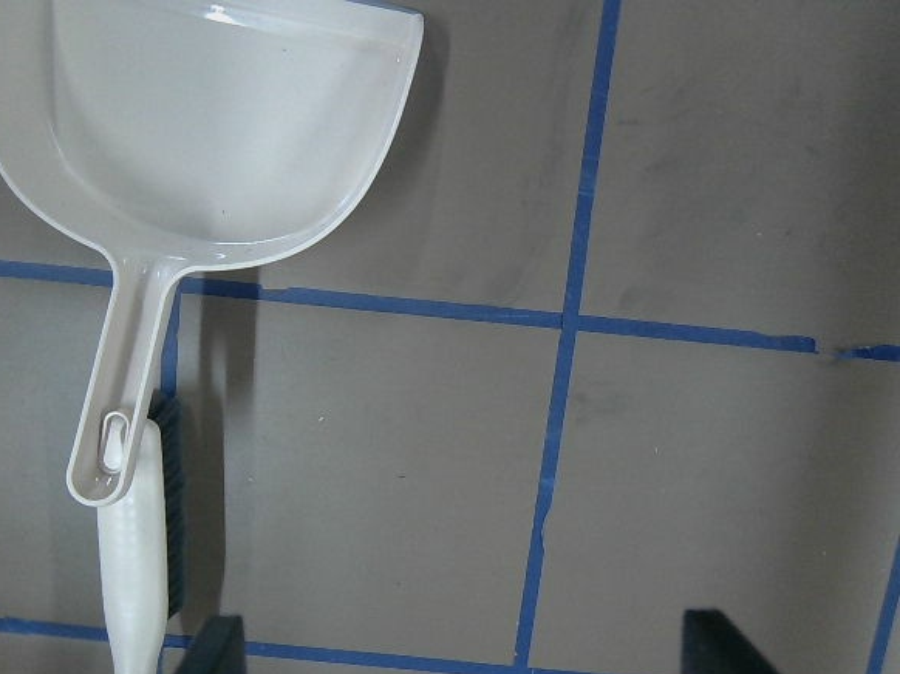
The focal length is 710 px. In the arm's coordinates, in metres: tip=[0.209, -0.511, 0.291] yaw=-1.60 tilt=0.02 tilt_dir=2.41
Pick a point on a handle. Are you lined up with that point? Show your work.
Handle: at (124, 370)
Spot straight below the gripper: (436, 411)
Offset right in the image ~ -0.165 m
Offset up in the image ~ 0.037 m
Image right, in the arm's axes = (cos(yaw), sin(yaw)) = (cos(-1.60), sin(-1.60)) = (-0.029, -1.000)
Image up, in the arm's axes = (-sin(yaw), cos(yaw)) = (1.000, -0.029)
Move = offset right * image right + offset up * image up = -0.165 * (-0.029, -1.000) + 0.037 * (1.000, -0.029) = (0.042, 0.164) m
Goal = tip + move = (0.209, -0.511) + (0.042, 0.164) = (0.251, -0.347) m
Length of the move = sqrt(0.042**2 + 0.164**2) = 0.169 m
Lined up (within 0.02 m)? 0.169 >= 0.02, so no
